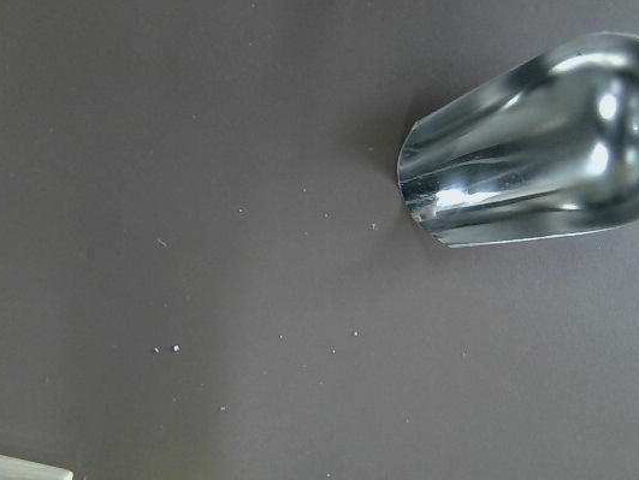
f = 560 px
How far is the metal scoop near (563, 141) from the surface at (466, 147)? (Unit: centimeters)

5.1 centimeters

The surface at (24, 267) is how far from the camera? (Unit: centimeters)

31.5 centimeters

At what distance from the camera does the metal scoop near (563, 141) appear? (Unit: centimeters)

28.8 centimeters

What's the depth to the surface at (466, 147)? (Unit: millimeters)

292 millimeters

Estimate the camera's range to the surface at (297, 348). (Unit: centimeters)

32.3 centimeters

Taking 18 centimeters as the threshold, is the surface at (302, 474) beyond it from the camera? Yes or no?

yes

